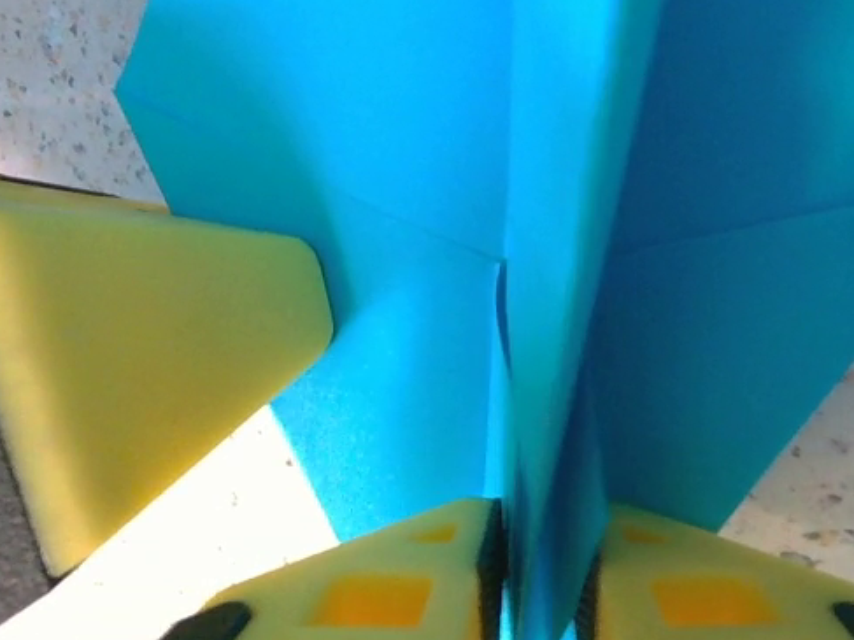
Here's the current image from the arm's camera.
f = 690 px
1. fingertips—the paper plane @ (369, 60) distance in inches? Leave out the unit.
2.6
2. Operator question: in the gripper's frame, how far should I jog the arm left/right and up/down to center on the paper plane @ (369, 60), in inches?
left by 0.9 and up by 2.3
